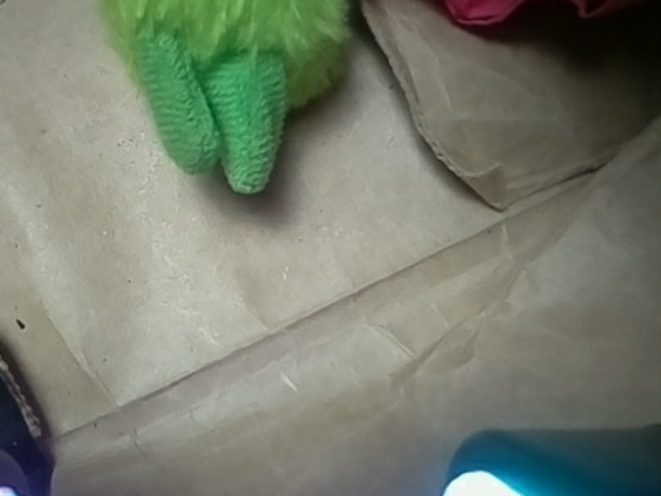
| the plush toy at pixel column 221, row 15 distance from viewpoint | 8.5 centimeters. |
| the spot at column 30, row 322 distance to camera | 9.7 centimeters. |
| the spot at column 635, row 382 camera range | 11.3 centimeters. |
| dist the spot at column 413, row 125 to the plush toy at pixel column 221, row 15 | 4.6 centimeters. |
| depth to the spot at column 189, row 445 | 9.8 centimeters. |
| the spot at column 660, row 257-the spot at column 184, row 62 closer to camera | The spot at column 184, row 62. |
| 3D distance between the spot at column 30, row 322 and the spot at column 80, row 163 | 3.3 centimeters. |
